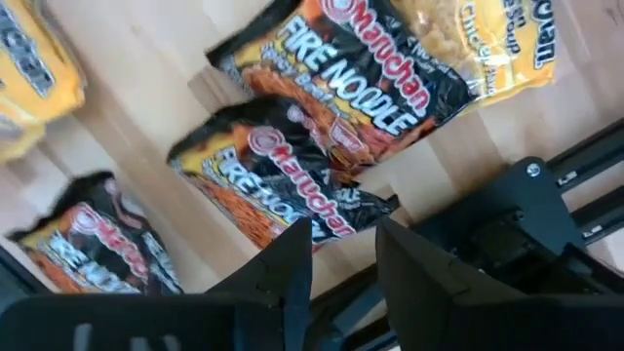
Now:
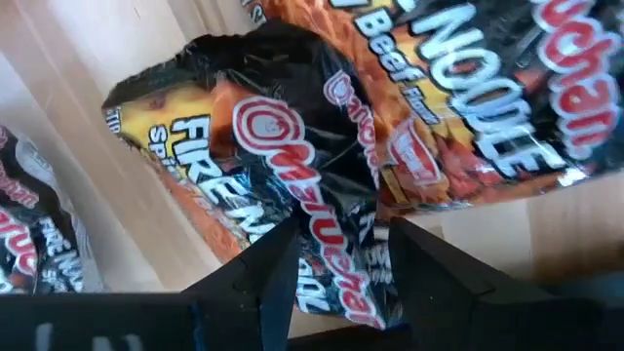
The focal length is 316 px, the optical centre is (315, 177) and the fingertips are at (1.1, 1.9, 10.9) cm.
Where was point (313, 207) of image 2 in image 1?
[297, 175]
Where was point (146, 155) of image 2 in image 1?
[201, 178]
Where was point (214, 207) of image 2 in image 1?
[245, 194]
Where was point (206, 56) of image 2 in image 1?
[224, 115]
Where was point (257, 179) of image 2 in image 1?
[267, 166]
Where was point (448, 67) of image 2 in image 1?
[345, 89]
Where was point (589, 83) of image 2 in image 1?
[410, 80]
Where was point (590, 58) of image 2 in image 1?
[405, 69]
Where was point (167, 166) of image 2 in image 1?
[215, 179]
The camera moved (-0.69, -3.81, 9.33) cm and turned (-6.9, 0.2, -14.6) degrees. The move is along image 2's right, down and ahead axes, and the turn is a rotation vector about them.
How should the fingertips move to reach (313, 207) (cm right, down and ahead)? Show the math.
Match in image 1: (297, 175)
Lens distortion: small
Without the rotation = (297, 175) rotated by (6.9, -0.2, 14.6) degrees = (302, 132)
Parallax in y = 132 − 207 = -75 px
Pixels from centre = 132 − 177 = -45 px
Depth = (focal length × move down − pixels from centre × move ahead) / parallax = (316 × (-3.81) − (-45) × 9.33) / (-75) = (-1203.96 − (-419.85)) / (-75) = -784.11 / (-75) = 10.5 cm
Right of the camera = (x − centre x) × depth / focal length = (313 − 315) × 10.5 / 316 = -0.1 cm
Down from the camera = (y − centre y) × depth / focal length = (207 − 177) × 10.5 / 316 = 1.0 cm
Offset = (right, down, depth) − fingertips = (-0.1, 1.0, 10.5) − (1.1, 1.9, 10.9) = (-1.2, -0.9, -0.4) cm
Would closing now pinch that exact spot? yes
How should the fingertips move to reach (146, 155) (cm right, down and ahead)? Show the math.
Match in image 1: (201, 178)
Lens distortion: small
Without the rotation = (201, 178) rotated by (6.9, -0.2, 14.6) degrees = (207, 111)
Parallax in x = 207 − 146 = 61 px
Pixels from centre = 207 − 315 = -108 px
Depth = (focal length × move right − pixels from centre × move ahead) / parallax = (316 × (-0.69) − (-108) × 9.33) / 61 = (-218.04 − (-1007.64)) / 61 = 789.6 / 61 = 12.9 cm
Right of the camera = (x − centre x) × depth / focal length = (146 − 315) × 12.9 / 316 = -6.9 cm
Down from the camera = (y − centre y) × depth / focal length = (155 − 177) × 12.9 / 316 = -0.9 cm
Offset = (right, down, depth) − fingertips = (-6.9, -0.9, 12.9) − (1.1, 1.9, 10.9) = (-8.0, -2.8, 2.0) cm
Would closing now pinch that exact spot? no
